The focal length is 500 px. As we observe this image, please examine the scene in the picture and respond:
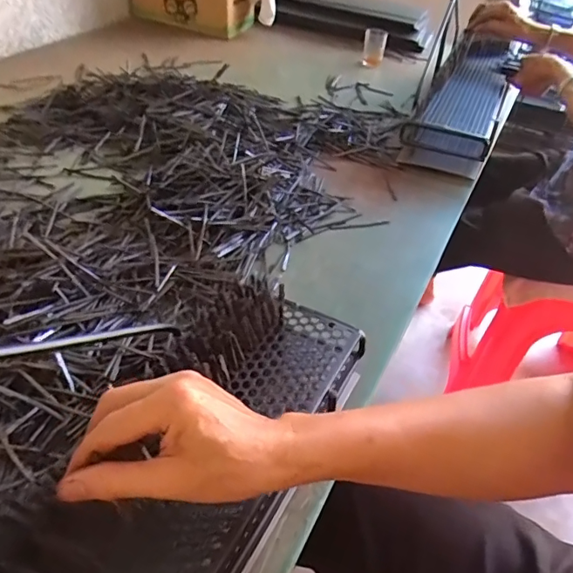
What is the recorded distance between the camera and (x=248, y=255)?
2.208 feet

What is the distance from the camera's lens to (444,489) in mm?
329

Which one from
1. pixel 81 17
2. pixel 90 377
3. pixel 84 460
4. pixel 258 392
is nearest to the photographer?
pixel 84 460

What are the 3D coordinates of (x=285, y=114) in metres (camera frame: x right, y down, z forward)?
(0.000, -0.352, 1.027)

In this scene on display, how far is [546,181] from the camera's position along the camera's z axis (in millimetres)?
993

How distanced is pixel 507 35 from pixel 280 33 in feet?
2.092

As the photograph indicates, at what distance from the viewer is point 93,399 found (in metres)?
0.484

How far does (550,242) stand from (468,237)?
0.469 ft

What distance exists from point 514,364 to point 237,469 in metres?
0.934

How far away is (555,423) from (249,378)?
0.779ft

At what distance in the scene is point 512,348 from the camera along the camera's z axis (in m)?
1.021

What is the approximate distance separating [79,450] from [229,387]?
0.156 meters

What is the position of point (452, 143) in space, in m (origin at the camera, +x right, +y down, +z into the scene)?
(0.290, -0.249, 0.850)

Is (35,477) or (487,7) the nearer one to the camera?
(35,477)

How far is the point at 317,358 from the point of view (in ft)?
1.424

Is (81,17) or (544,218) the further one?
(81,17)

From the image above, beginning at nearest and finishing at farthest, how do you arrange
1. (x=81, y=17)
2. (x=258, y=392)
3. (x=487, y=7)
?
(x=258, y=392)
(x=487, y=7)
(x=81, y=17)

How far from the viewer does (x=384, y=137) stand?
3.263ft

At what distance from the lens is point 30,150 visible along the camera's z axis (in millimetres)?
879

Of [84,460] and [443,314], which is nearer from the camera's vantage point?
[84,460]

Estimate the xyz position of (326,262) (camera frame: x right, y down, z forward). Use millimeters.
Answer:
(56, -33, 677)

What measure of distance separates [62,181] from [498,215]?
0.751 meters

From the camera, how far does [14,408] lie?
486mm
